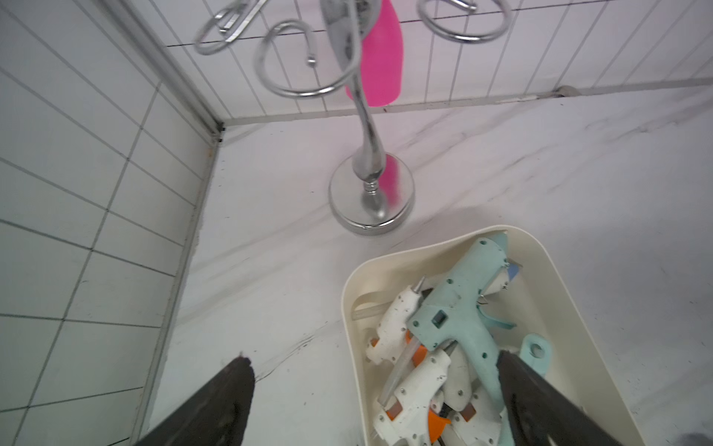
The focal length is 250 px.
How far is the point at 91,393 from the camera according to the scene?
0.319m

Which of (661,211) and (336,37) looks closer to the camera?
(336,37)

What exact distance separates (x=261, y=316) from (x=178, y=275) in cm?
18.0

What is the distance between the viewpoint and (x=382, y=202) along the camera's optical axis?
399 mm

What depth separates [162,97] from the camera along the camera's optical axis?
43.7cm

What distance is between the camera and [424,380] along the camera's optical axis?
0.854 ft

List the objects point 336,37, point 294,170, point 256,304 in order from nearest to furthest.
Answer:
1. point 336,37
2. point 256,304
3. point 294,170

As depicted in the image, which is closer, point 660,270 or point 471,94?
point 660,270

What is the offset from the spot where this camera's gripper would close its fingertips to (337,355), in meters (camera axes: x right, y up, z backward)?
(-0.042, -0.117, -0.244)

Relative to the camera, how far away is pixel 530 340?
248mm

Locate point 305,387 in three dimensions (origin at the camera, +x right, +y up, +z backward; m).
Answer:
(-0.083, -0.201, -0.327)

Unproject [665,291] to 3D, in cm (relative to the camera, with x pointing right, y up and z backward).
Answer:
(40.4, -8.7, -33.9)

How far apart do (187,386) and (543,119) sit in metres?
0.700

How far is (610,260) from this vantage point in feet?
1.179

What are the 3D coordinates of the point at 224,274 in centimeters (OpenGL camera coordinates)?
(-22.8, -7.5, -39.5)

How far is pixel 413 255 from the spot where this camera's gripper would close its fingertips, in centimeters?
22.9

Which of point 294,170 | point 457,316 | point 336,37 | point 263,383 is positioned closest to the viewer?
point 336,37

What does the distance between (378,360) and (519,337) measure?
19.0 centimetres

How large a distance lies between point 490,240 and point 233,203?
41.7 centimetres

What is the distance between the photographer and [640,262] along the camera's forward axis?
35.5 centimetres

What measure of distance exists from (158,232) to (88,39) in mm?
258

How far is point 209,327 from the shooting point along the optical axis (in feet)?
1.200

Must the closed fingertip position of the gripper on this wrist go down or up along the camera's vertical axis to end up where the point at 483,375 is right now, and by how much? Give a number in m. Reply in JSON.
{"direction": "down", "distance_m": 0.095}

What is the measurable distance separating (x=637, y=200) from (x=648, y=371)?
0.764ft

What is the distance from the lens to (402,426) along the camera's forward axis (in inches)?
9.87

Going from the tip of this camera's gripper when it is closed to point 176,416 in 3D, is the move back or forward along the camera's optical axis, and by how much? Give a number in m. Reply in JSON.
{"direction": "back", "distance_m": 0.030}

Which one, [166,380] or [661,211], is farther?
[661,211]
